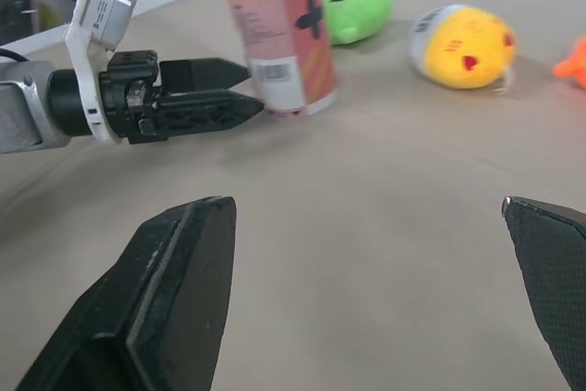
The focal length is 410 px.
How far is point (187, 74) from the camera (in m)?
0.335
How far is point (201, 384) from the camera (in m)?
0.070
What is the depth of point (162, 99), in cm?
27.3
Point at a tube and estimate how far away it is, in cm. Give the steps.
Position in the image: (274, 18)
Opposite edges: (236, 23), (322, 8)
Size in the image = sqrt((322 - 236)^2 + (23 - 8)^2) = 87 px
True size: about 6.2 cm
Distance = focal length * true size / size in the image = 410 * 6.2 / 87 = 29.2 cm
